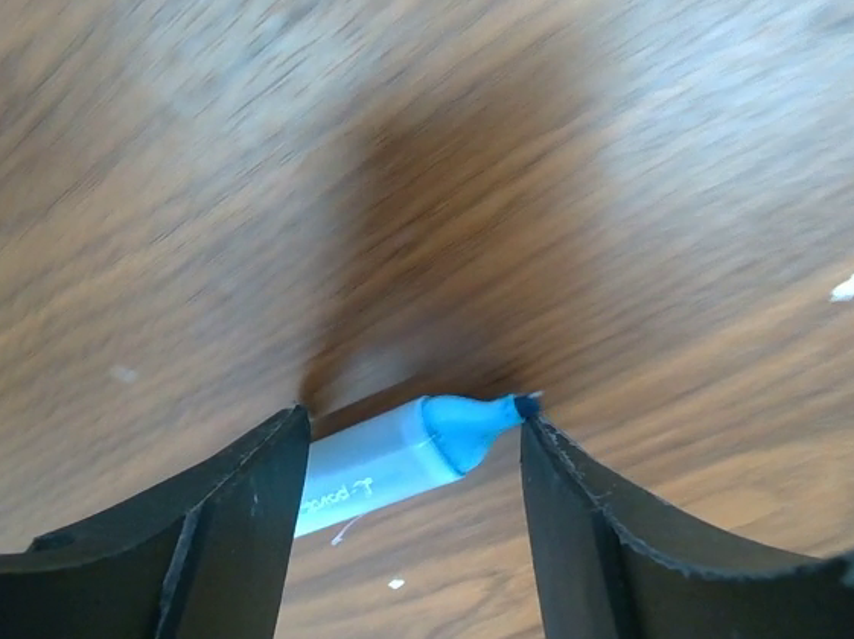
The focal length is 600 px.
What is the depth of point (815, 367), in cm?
13.8
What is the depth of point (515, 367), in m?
0.14
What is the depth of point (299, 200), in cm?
12.4
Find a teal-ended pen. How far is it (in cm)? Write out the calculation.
Location: (420, 448)
Endpoints: (396, 409), (424, 490)
Size in pixels = √((424 - 396)² + (490 - 409)²) = 86 px
True size ≈ 2.1 cm
Distance = focal length · true size / size in pixels = 600 · 2.1 / 86 = 14.7 cm
